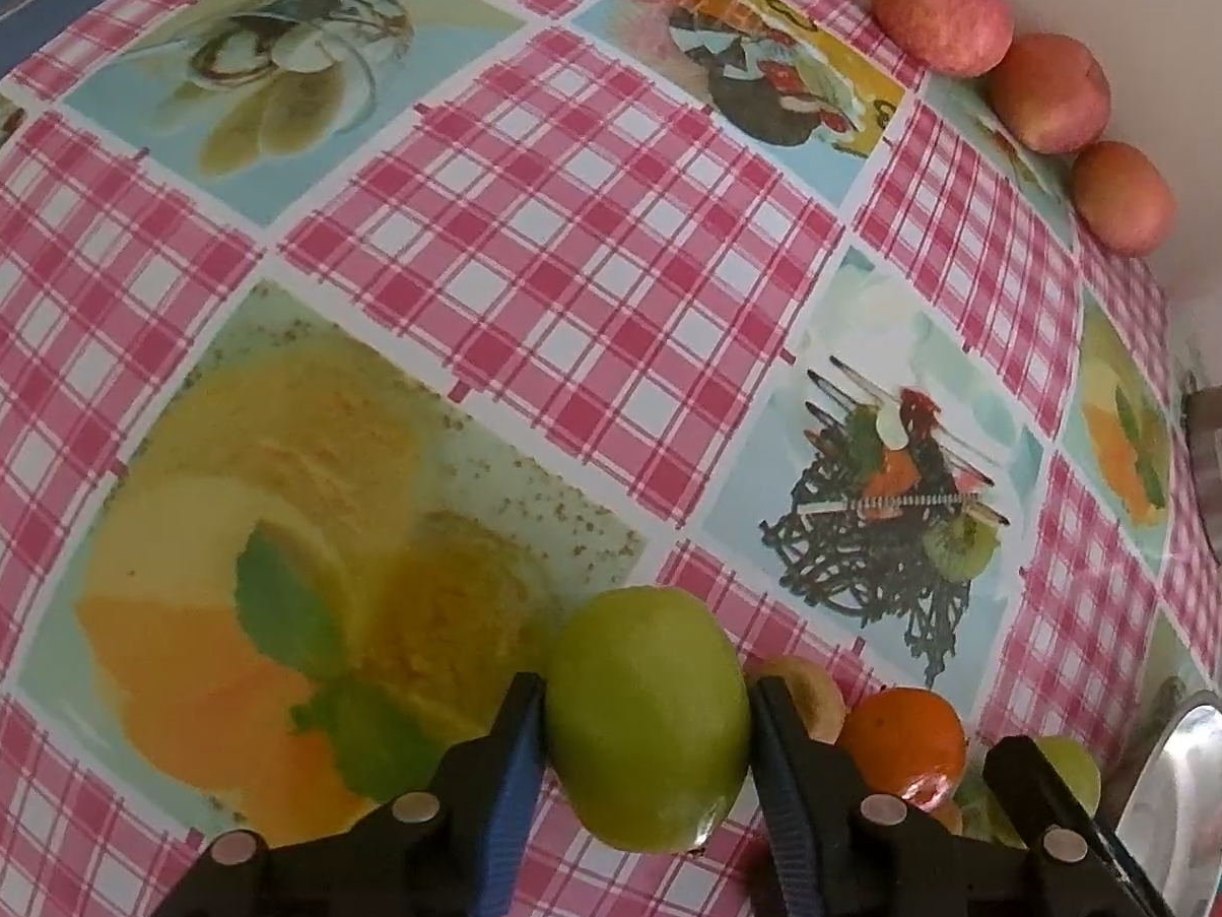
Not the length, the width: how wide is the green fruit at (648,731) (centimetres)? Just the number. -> 3.6
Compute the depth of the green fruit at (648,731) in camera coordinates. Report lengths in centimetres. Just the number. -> 10.0
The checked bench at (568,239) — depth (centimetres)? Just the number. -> 15.0
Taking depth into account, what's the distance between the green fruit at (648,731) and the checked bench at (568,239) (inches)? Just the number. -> 4.8
